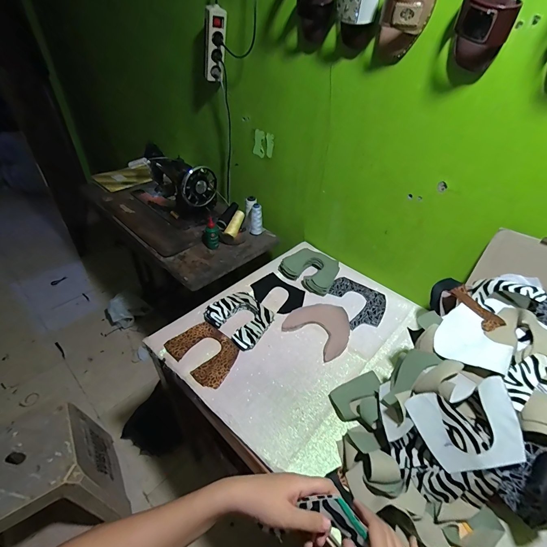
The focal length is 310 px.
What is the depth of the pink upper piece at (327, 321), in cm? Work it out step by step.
Edge pixels: (290, 312), (343, 351)
Actual size ≈ 17.4 cm
Apparent size = √((343 − 290)² + (351 − 312)²) = 66 px
Depth = focal length × actual size / apparent size = 310 × 17.4 / 66 = 81.7 cm
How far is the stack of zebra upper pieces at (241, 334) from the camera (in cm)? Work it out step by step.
Edge pixels: (210, 304), (257, 342)
Actual size ≈ 16.0 cm
Apparent size = √((257 − 210)² + (342 − 304)²) = 60 px
Depth = focal length × actual size / apparent size = 310 × 16.0 / 60 = 82.7 cm
